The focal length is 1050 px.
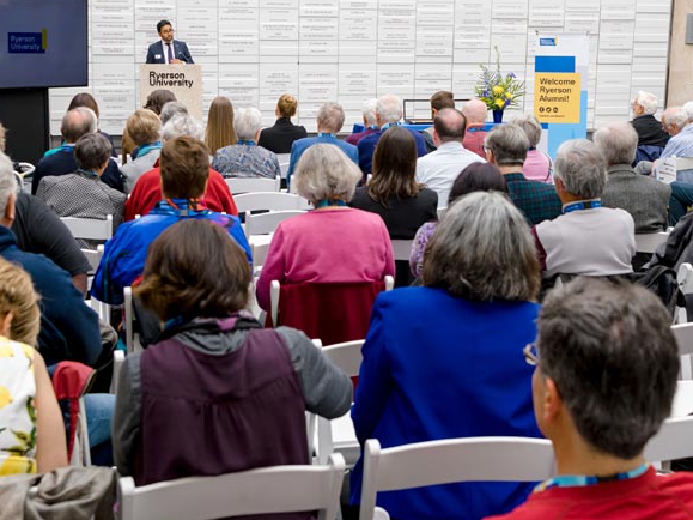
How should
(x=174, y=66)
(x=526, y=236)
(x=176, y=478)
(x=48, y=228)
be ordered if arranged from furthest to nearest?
(x=174, y=66), (x=48, y=228), (x=526, y=236), (x=176, y=478)

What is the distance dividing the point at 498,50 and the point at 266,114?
3.04m

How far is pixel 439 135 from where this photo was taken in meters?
6.88

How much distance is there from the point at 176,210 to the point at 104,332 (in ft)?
2.49

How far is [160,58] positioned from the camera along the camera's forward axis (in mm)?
11482

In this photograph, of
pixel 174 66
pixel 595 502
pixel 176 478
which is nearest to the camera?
pixel 595 502

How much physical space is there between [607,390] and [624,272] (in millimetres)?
3330

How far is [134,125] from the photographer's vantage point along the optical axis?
6.64 metres

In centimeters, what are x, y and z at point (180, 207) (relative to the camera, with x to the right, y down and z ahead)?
(-69, -22, 435)

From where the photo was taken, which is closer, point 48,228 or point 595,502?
point 595,502

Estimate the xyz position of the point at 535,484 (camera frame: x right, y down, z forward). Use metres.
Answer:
(0.49, 0.59, 2.76)

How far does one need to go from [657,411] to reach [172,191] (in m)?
3.03

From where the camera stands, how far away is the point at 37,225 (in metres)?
3.95

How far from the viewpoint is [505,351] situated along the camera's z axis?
278 cm

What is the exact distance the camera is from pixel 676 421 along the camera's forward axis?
2584 millimetres

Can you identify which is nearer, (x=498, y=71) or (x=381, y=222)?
(x=381, y=222)

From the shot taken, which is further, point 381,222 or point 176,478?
point 381,222

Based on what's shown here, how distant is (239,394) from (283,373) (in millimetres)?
118

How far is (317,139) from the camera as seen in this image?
25.4 feet

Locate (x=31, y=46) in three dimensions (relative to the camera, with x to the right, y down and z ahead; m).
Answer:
(-2.93, -1.99, 9.75)

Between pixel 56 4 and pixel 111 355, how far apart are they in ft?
23.1

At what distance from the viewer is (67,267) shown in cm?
409

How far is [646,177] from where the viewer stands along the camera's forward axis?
593cm
